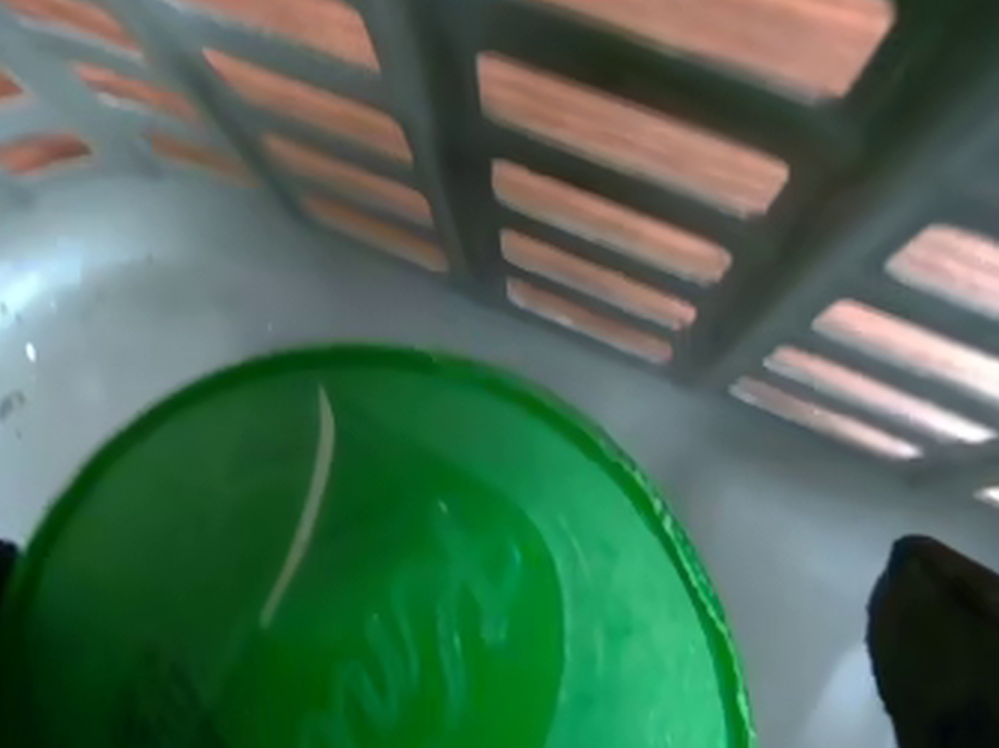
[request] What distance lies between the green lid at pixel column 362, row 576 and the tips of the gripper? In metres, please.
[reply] 0.015 metres
